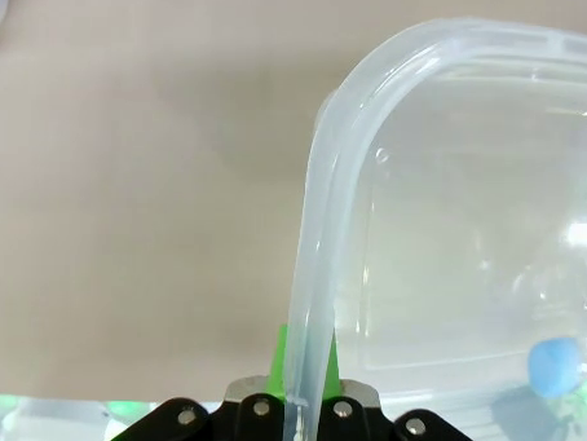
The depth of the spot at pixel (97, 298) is 34.6 cm.
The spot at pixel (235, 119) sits 32.3 cm from the camera.
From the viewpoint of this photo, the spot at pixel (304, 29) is 31.0 cm away.
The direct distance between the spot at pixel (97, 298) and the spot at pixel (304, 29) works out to 25.7 cm.
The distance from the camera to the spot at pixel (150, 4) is 29.0 cm.
